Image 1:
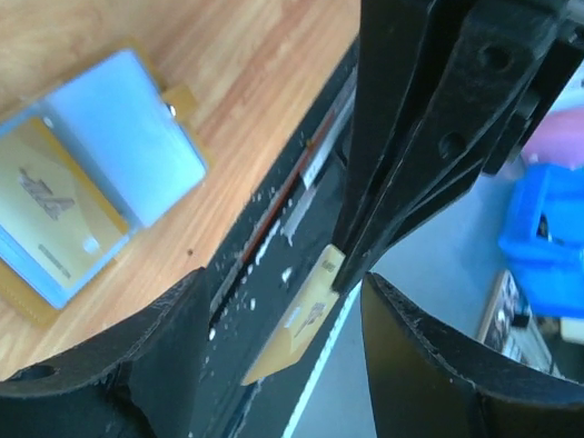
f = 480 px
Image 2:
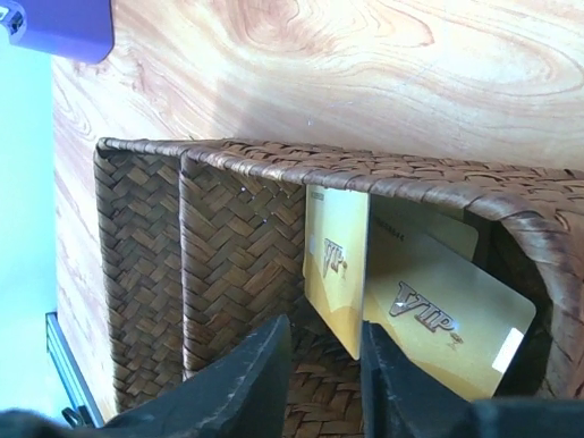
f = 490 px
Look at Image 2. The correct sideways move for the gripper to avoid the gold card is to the left.
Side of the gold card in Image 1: left.
